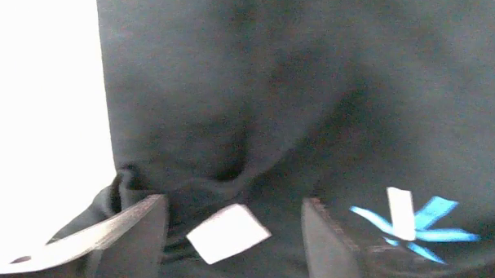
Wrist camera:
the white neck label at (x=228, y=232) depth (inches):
7
